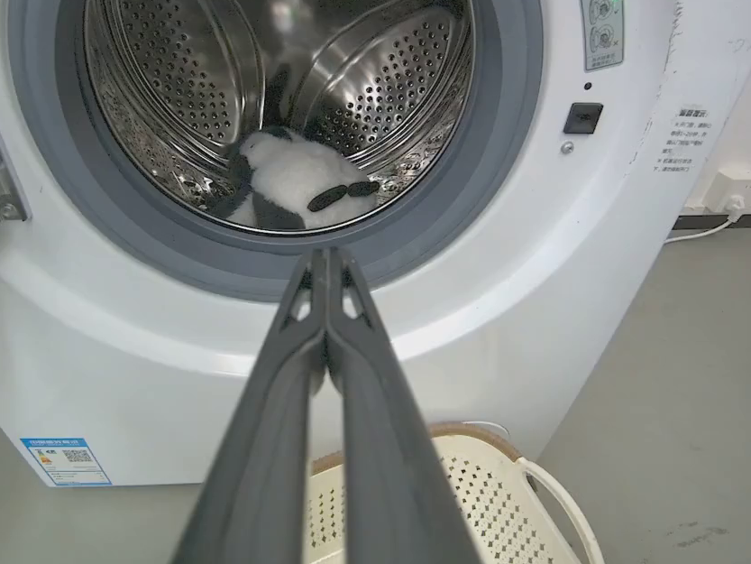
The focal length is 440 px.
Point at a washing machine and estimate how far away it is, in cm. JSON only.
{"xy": [511, 59], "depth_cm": 27.4}
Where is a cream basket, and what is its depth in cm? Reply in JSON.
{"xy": [519, 541], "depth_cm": 44.6}
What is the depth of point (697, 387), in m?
0.68
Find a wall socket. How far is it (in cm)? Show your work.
Pixel: (736, 180)
Endpoints: (722, 212), (745, 166)
Span in the image = sqrt((745 - 722)^2 + (212 - 166)^2) = 51 px
Actual span: about 10.9 cm
Distance from the camera = focal length * actual span / span in the image = 440 * 10.9 / 51 = 94.0 cm
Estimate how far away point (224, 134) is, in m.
0.69
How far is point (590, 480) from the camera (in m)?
0.56
